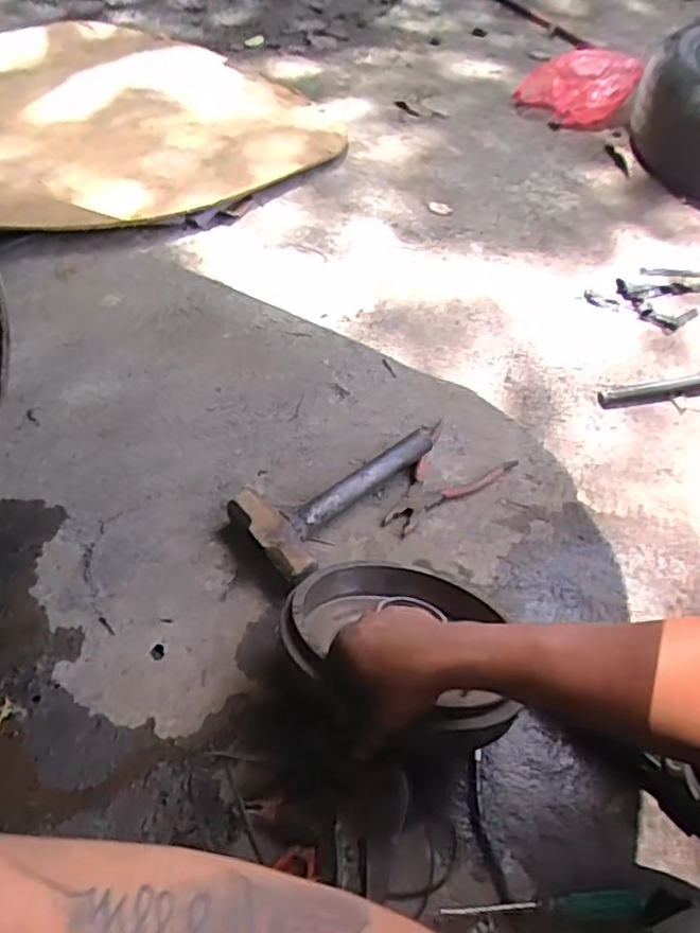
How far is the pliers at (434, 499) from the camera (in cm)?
84.1
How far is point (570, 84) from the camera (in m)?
1.520
